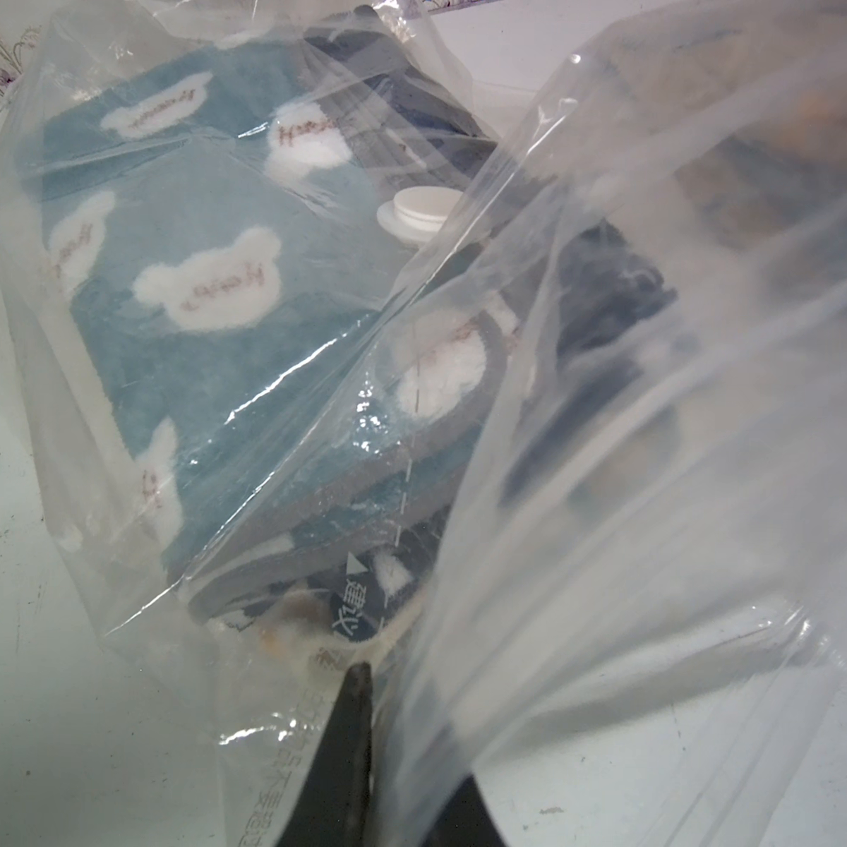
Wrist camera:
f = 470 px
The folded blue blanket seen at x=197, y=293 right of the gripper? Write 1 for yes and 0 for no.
0
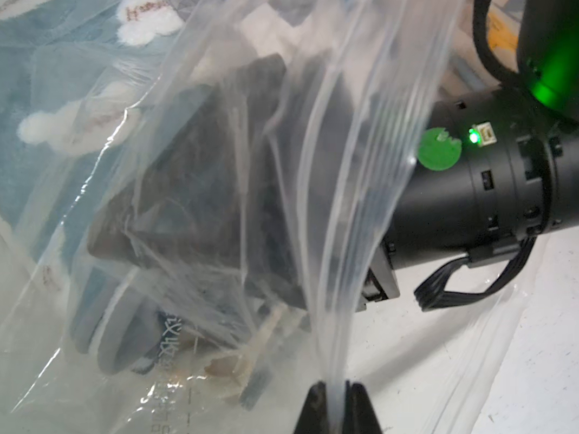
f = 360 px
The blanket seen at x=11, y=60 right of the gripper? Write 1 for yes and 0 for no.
0
